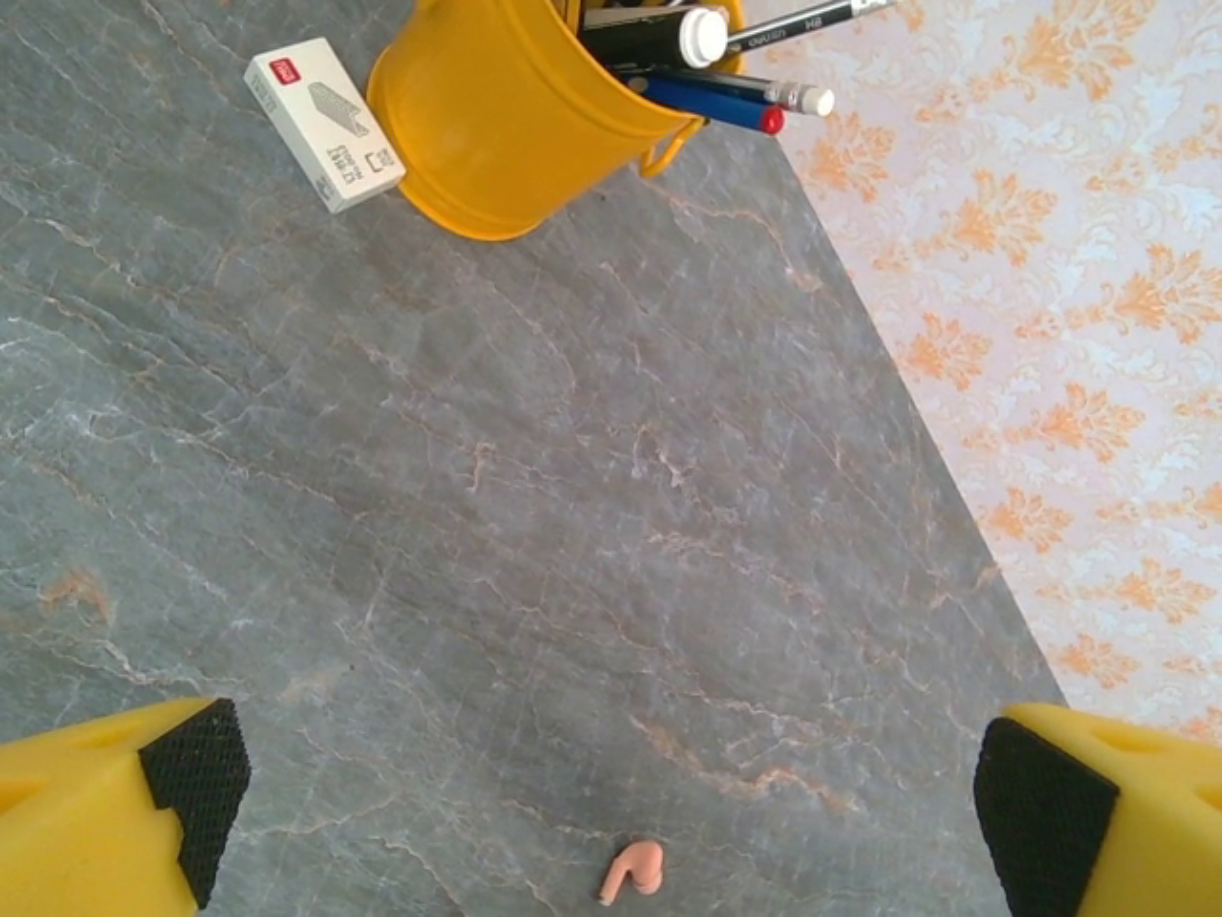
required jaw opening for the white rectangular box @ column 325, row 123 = 1.3 inches
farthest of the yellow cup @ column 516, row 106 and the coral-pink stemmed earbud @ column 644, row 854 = the coral-pink stemmed earbud
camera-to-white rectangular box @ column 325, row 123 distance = 10.7 inches
